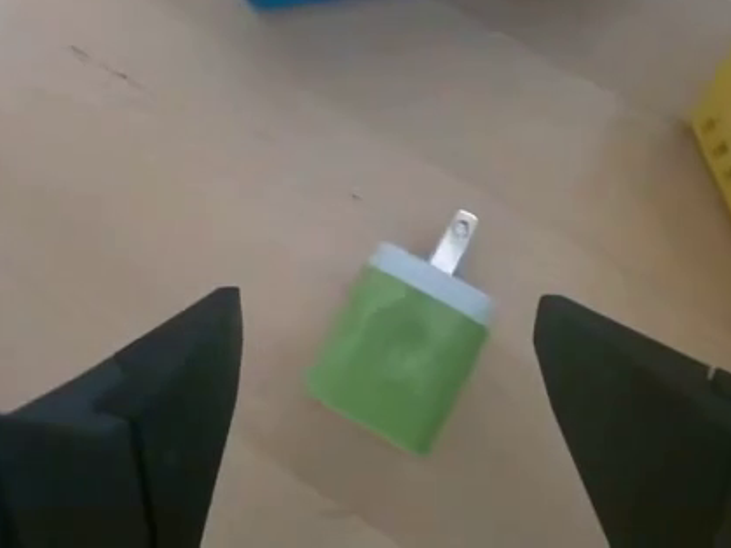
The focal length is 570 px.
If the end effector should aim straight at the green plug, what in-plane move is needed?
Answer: Relative to where the gripper currently aims, the green plug lies 1 mm to the right and 11 mm down.
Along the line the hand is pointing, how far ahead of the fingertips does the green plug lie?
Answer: The forward offset of the green plug from the gripper's fingertips along the gripper's pointing direction is 11 mm.
